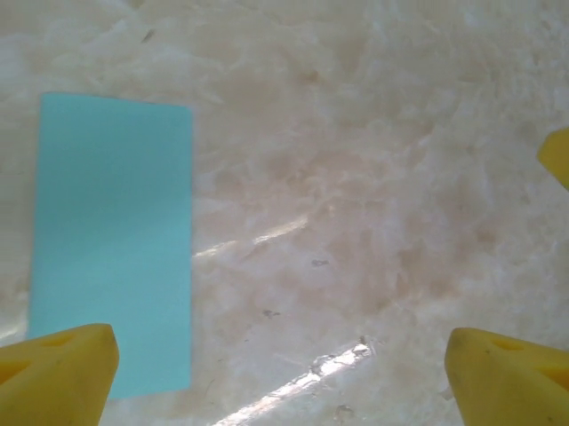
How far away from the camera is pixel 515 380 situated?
6.8cm

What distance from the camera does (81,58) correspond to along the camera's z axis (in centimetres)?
23.6

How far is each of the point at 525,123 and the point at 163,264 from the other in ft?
1.24

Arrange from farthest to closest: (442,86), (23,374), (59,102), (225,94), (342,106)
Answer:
(442,86)
(342,106)
(225,94)
(59,102)
(23,374)

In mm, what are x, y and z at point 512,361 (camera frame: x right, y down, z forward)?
(47, 30, 70)

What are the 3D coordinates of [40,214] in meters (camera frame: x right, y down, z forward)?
(-0.150, -0.001, 0.218)

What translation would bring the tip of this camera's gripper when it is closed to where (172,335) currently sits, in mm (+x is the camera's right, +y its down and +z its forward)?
(-72, 46, 140)

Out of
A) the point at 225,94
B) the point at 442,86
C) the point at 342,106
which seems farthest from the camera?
the point at 442,86

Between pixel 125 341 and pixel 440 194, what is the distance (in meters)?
0.28

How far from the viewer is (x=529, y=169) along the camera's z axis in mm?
352

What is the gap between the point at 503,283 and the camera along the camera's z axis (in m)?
0.32

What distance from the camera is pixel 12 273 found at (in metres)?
0.21

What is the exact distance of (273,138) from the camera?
272mm

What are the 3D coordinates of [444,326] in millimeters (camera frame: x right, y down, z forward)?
(142, 95, 299)

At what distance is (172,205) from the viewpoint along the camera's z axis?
9.58 inches

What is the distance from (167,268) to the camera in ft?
0.78

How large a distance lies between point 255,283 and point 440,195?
0.19 m

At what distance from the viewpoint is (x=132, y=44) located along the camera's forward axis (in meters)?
0.25

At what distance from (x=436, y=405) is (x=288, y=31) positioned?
1.095ft

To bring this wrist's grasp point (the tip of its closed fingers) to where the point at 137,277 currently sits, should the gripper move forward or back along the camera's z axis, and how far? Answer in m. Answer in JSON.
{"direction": "forward", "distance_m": 0.138}

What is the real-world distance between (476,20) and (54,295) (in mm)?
446

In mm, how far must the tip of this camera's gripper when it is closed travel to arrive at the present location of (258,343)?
167

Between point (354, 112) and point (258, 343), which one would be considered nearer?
point (258, 343)

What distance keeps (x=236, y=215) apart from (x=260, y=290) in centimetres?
5.8

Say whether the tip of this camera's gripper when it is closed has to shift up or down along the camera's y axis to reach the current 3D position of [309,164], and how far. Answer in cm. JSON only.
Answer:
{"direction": "up", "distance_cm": 7.5}

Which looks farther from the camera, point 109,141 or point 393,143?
point 393,143

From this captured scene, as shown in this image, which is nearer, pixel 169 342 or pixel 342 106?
pixel 169 342
